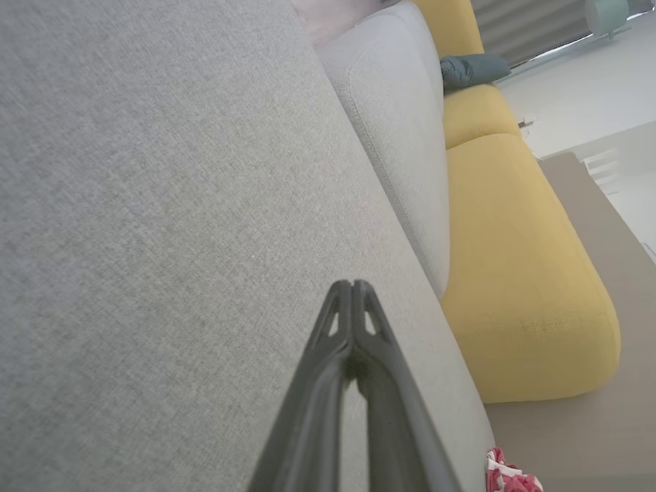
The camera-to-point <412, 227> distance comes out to 67.6 centimeters.
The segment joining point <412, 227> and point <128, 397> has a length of 60.8 centimeters.
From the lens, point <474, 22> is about 236.6 centimeters away.
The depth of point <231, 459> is 15.1 centimeters.
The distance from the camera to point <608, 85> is 201.0 centimeters.
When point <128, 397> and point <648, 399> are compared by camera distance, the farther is point <648, 399>.
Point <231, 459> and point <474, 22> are 296.4 centimeters apart.
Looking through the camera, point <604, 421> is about 73.4 centimeters away.
